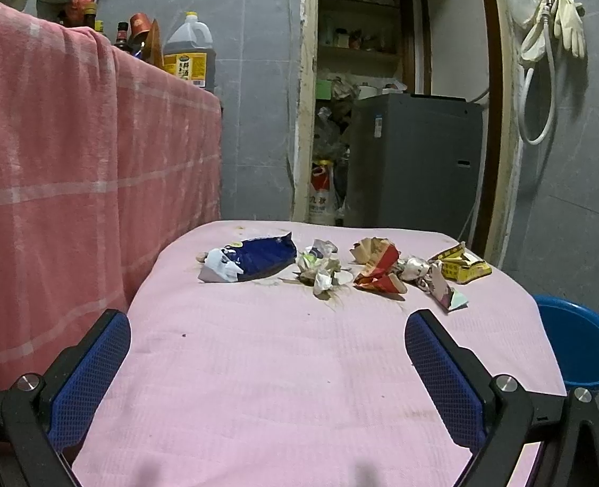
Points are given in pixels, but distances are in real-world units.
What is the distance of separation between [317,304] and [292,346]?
59 mm

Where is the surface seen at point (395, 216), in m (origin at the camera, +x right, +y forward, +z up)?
(0.404, 1.332, 0.108)

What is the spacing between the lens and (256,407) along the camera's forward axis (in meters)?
0.185

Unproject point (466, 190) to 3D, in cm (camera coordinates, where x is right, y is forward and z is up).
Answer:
(76.6, 133.6, 22.7)

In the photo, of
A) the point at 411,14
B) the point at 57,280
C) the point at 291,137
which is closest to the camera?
the point at 57,280

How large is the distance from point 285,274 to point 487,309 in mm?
225

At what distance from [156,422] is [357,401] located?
126mm

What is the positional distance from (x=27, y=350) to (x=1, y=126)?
0.149 metres

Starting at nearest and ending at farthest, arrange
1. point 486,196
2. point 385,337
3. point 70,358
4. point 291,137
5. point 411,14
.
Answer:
point 70,358 < point 385,337 < point 291,137 < point 486,196 < point 411,14

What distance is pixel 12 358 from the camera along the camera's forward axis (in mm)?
142

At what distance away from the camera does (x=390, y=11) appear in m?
1.808

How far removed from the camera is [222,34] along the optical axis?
747 mm

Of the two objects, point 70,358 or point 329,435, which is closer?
point 70,358

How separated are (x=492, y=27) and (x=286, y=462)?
1.345 m

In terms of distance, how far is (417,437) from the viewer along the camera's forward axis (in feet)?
0.529

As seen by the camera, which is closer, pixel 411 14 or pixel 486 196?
pixel 486 196

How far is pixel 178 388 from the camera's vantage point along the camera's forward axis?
190mm

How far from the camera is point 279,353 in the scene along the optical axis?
235 mm

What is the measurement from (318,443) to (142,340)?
0.511ft

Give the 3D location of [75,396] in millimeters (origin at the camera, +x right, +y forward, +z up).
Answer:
(-57, 64, -42)

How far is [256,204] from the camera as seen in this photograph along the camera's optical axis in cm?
91.4

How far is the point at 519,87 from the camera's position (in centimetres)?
81.2

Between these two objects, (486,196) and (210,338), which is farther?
(486,196)
